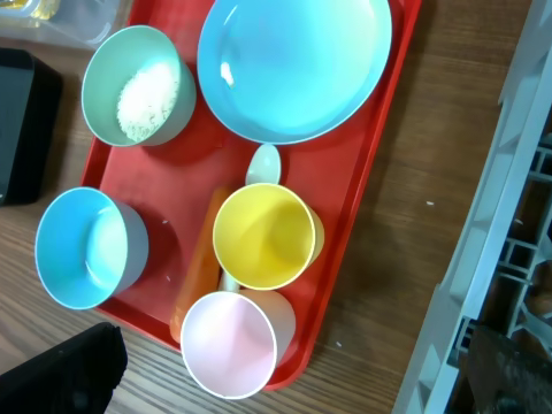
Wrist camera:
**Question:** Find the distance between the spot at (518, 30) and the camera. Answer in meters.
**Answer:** 0.291 m

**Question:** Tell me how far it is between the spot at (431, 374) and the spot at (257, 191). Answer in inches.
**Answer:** 6.6 in

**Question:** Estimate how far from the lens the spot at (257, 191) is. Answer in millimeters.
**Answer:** 279 mm

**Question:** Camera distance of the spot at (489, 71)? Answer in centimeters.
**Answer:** 29.6 cm

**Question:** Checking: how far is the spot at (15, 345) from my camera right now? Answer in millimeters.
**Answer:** 462 mm

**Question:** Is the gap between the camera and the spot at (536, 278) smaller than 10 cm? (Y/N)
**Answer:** N

